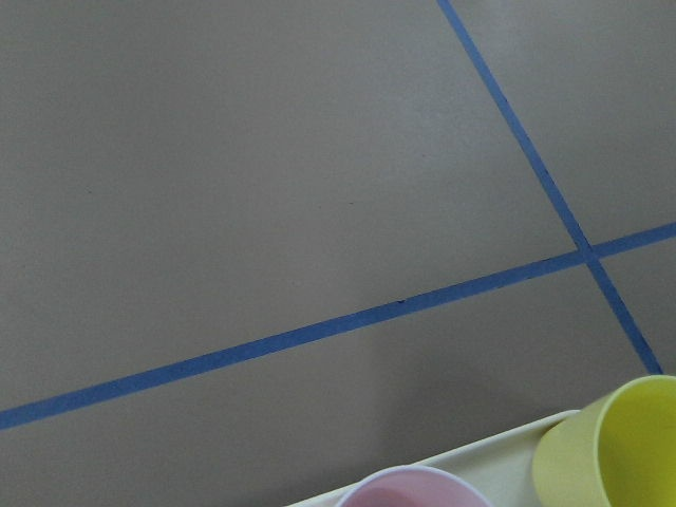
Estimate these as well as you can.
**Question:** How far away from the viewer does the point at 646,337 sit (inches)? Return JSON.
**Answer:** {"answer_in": 12.1}

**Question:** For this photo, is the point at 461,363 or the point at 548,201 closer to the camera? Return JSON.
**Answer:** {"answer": "point at 461,363"}

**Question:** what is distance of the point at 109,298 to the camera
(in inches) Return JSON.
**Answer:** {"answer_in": 11.6}

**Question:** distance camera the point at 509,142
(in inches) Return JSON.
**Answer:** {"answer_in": 14.4}

